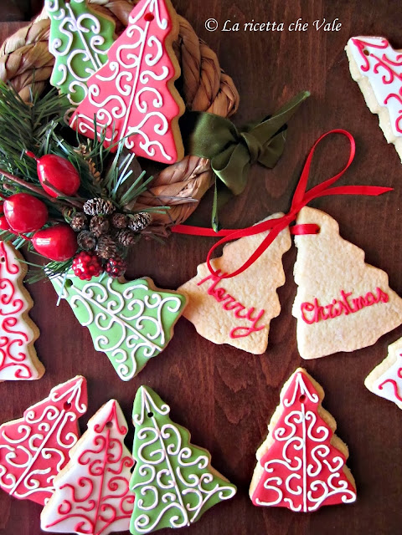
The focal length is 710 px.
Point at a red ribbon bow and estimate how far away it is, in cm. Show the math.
Position in the image: (289, 216)
Edge pixels: (207, 257), (353, 160)
Size in the image = √((353 − 207)² + (257 − 160)²) = 175 px
Physical size ≈ 10.3 cm
Distance = focal length × physical size / size in the image = 710 × 10.3 / 175 = 41.8 cm
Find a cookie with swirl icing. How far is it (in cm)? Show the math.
Position in the image: (301, 453)
Edge pixels: (301, 368), (303, 512)
Size in the image = √((303 − 301)² + (512 − 368)²) = 144 px
Physical size ≈ 8.7 cm
Distance = focal length × physical size / size in the image = 710 × 8.7 / 144 = 42.9 cm
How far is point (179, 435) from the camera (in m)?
0.427
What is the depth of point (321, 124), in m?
0.419
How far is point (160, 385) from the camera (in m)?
0.432
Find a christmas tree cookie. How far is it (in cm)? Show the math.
Position in the image: (170, 470)
Edge pixels: (145, 386), (185, 525)
Size in the image = √((185 − 145)² + (525 − 386)²) = 145 px
Physical size ≈ 8.8 cm
Distance = focal length × physical size / size in the image = 710 × 8.8 / 145 = 43.1 cm
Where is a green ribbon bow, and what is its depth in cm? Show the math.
Position in the image: (239, 145)
Edge pixels: (190, 153), (309, 94)
Size in the image = √((309 − 190)² + (153 − 94)²) = 133 px
Physical size ≈ 7.5 cm
Distance = focal length × physical size / size in the image = 710 × 7.5 / 133 = 40.0 cm
